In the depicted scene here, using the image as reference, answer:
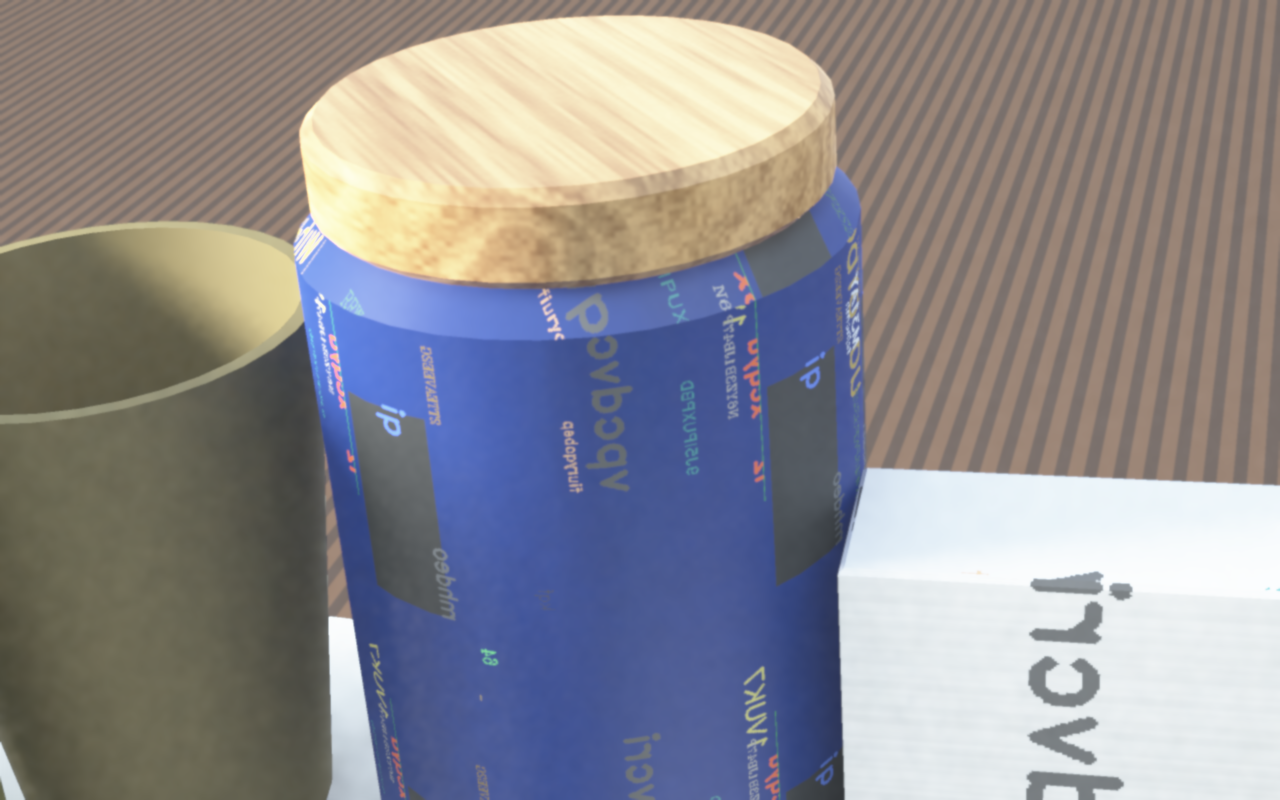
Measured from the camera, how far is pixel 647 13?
3012 mm

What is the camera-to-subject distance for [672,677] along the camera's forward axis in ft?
1.01

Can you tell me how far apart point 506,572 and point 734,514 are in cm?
3.4

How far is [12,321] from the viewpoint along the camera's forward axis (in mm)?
394

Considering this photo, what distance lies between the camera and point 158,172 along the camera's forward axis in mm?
2564

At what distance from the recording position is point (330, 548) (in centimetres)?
173.2

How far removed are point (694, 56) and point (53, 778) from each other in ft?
0.57

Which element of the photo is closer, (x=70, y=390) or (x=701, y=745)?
(x=701, y=745)

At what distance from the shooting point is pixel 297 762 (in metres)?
0.39

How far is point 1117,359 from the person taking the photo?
1936 millimetres

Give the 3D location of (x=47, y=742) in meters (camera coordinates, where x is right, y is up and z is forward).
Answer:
(-0.105, -0.061, 0.368)

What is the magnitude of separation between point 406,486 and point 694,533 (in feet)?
0.14

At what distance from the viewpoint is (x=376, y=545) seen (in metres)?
0.32

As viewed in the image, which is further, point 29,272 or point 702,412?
point 29,272

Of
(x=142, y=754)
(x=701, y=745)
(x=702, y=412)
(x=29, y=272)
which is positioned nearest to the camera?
(x=702, y=412)

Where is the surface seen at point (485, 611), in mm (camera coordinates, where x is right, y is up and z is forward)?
(-23, -31, 306)

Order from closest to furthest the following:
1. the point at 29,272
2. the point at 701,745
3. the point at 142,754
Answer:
the point at 701,745 < the point at 142,754 < the point at 29,272

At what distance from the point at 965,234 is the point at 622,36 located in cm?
192.2

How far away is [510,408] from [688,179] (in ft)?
0.13

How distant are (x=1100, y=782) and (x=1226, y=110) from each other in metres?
2.31

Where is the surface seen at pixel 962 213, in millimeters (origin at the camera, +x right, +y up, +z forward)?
(353, 204, 2271)

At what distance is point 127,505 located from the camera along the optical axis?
1.107 feet

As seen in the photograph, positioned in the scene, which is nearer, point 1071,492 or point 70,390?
point 1071,492
